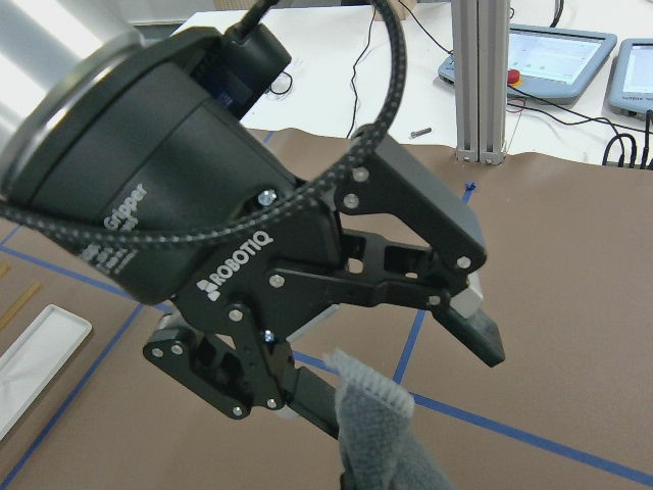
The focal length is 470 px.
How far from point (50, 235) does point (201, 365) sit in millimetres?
100

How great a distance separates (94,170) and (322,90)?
1.07 m

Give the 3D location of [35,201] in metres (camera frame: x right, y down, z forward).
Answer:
(-0.094, -0.013, 0.152)

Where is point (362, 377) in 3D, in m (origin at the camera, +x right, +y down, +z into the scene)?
(0.011, 0.044, 0.155)

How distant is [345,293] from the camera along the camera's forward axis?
0.18 meters

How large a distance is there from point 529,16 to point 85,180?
1.22 meters

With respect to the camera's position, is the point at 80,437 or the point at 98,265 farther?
the point at 80,437

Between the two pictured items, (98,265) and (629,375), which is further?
(629,375)

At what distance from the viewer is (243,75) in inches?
8.72

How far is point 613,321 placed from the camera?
515 mm

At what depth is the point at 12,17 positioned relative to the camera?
138mm

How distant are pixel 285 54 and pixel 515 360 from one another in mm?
427

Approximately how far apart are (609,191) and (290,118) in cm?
70.6

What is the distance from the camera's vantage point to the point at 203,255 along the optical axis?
6.72 inches

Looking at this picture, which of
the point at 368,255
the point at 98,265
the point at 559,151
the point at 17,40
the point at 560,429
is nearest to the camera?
the point at 17,40

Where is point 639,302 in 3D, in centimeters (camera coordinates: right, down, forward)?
(34.5, 6.6, 52.1)

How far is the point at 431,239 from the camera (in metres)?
0.18

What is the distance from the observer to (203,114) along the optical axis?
0.16 meters

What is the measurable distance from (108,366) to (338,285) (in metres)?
0.58

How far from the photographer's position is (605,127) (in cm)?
83.3

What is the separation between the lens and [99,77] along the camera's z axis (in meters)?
0.15

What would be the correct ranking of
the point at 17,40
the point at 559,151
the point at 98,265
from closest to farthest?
the point at 17,40
the point at 98,265
the point at 559,151

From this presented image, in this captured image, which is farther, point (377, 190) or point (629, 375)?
point (629, 375)
